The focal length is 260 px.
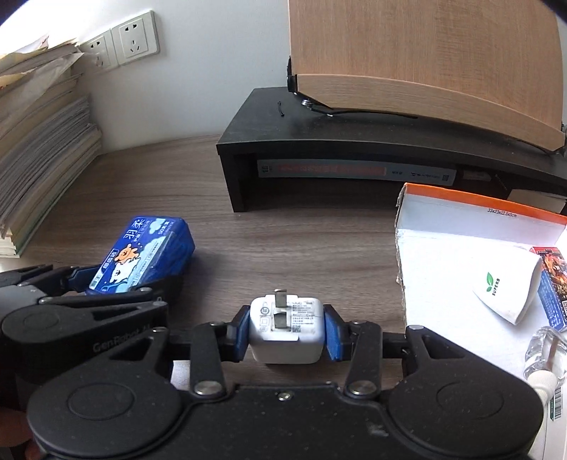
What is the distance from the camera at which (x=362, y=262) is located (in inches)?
8.17

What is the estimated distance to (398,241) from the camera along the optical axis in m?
0.216

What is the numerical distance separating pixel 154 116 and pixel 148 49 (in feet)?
0.426

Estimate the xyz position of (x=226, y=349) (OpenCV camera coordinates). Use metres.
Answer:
(-0.022, 0.038, 0.093)

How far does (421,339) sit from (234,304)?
0.460 feet

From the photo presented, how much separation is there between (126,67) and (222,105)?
19.8 cm

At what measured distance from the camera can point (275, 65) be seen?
1.063ft

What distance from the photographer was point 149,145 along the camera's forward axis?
0.413m

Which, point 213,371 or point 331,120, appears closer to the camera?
point 213,371

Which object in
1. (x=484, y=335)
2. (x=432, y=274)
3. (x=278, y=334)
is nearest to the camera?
(x=278, y=334)

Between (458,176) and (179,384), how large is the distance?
1.158 ft

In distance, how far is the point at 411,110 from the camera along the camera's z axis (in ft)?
0.702

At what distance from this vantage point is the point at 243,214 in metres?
0.257

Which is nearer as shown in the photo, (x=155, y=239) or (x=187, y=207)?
(x=155, y=239)

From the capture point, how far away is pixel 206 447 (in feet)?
0.124

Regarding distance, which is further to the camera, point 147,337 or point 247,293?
point 247,293

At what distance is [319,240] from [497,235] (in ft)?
0.598

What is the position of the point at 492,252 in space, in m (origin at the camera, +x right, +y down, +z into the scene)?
(0.198, 0.004, 0.196)

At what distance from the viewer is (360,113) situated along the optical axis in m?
0.236

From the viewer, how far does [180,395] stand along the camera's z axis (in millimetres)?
52

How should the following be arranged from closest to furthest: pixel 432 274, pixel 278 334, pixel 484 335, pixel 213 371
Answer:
pixel 213 371, pixel 278 334, pixel 484 335, pixel 432 274

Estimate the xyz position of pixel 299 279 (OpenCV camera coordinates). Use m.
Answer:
(0.011, 0.024, 0.201)

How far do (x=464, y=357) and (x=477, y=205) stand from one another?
0.609ft
